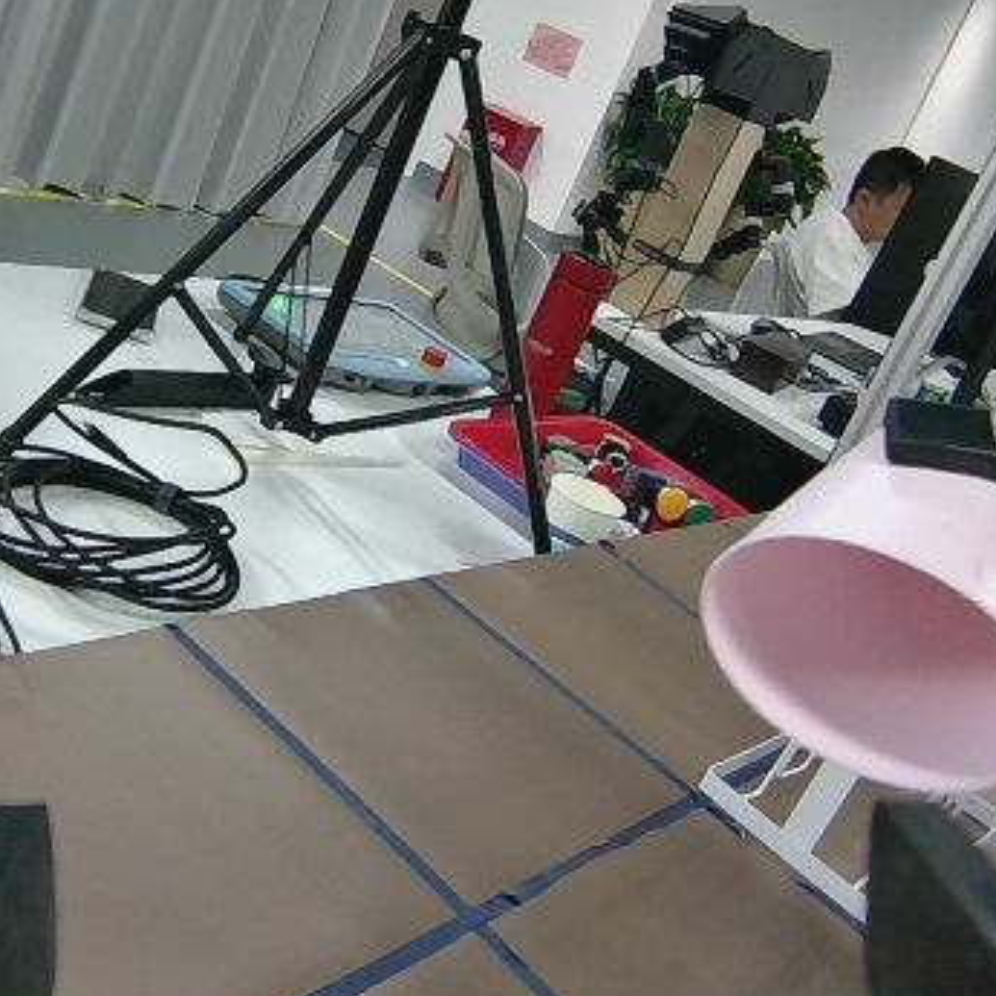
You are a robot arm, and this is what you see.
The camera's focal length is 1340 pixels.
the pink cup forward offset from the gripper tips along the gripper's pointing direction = 0.213 metres
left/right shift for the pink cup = Right by 0.131 metres
